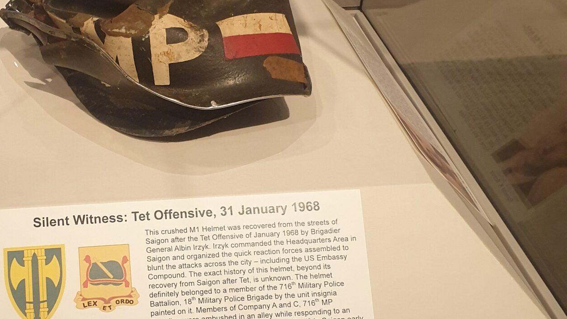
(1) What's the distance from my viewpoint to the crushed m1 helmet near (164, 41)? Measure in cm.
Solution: 100.0
